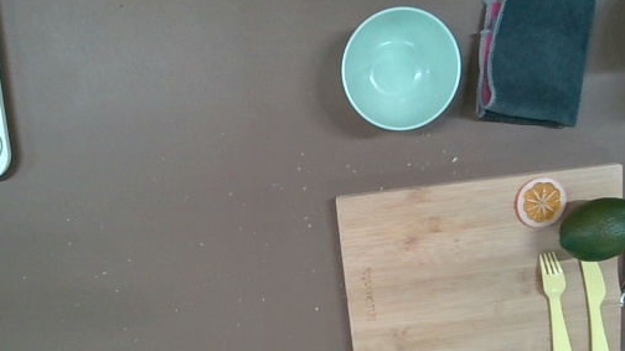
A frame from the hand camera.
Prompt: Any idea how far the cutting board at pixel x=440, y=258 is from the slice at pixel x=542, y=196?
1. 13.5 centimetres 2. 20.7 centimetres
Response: 1

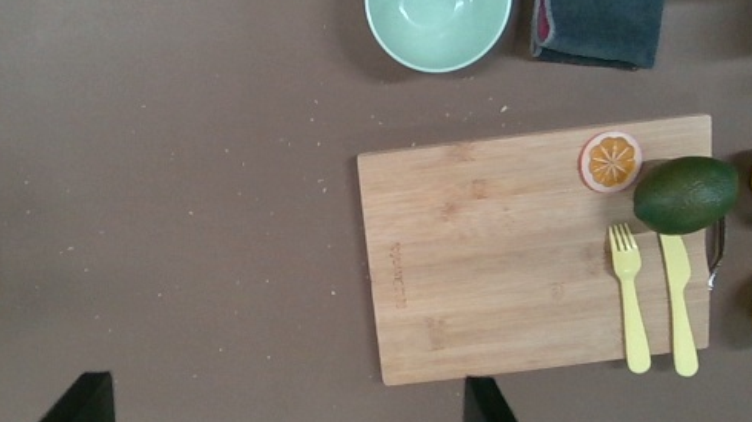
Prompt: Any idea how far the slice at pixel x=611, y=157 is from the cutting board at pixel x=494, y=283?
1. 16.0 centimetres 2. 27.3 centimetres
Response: 1

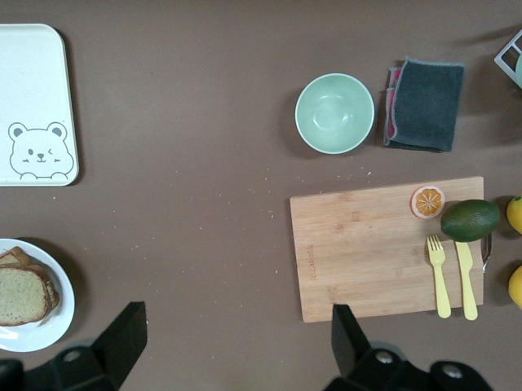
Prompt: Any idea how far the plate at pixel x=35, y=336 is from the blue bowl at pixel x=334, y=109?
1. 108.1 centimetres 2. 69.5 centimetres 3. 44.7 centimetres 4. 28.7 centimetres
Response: 2

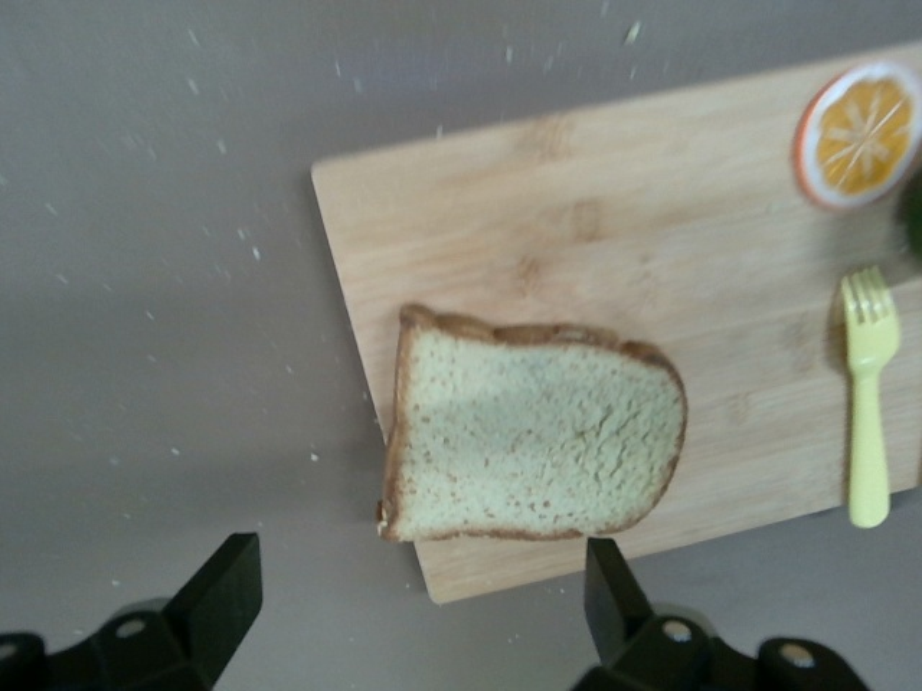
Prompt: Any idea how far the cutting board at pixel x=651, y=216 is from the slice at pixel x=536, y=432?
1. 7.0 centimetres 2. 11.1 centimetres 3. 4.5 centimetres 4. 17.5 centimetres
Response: 2

